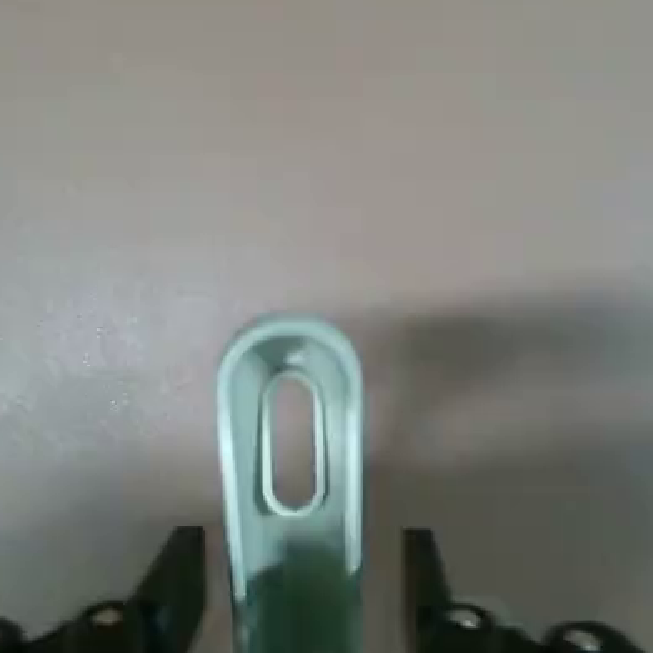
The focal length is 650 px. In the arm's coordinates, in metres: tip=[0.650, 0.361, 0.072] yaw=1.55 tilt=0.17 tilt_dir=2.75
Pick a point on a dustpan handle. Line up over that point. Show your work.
Dustpan handle: pixel (290, 472)
Where the gripper would land: (305, 558)
Offset right in the image ~ -0.006 m
Offset up in the image ~ 0.010 m
Image right, in the arm's axes = (cos(yaw), sin(yaw)) = (cos(1.55), sin(1.55)) = (0.021, 1.000)
Image up, in the arm's axes = (-sin(yaw), cos(yaw)) = (-1.000, 0.021)
Move = offset right * image right + offset up * image up = -0.006 * (0.021, 1.000) + 0.010 * (-1.000, 0.021) = (-0.010, -0.006) m
Target = tip + move = (0.650, 0.361) + (-0.010, -0.006) = (0.640, 0.355) m
Length of the move = sqrt((-0.010)**2 + (-0.006)**2) = 0.012 m
Lined up already (within 0.02 m)? 0.012 < 0.02, so yes
